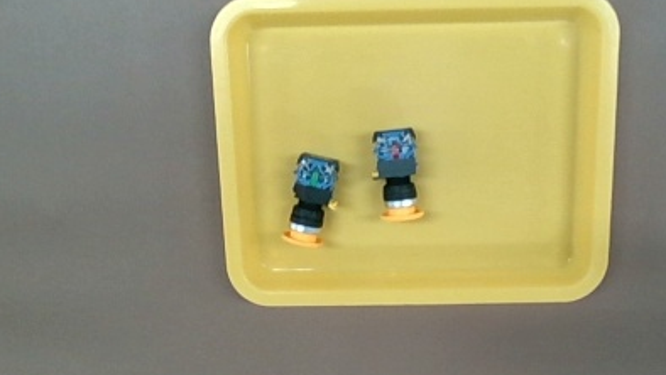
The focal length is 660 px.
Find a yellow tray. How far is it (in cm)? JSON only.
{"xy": [514, 93], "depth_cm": 56.4}
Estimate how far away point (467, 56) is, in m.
0.56
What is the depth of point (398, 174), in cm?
55.2
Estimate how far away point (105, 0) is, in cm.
55.7
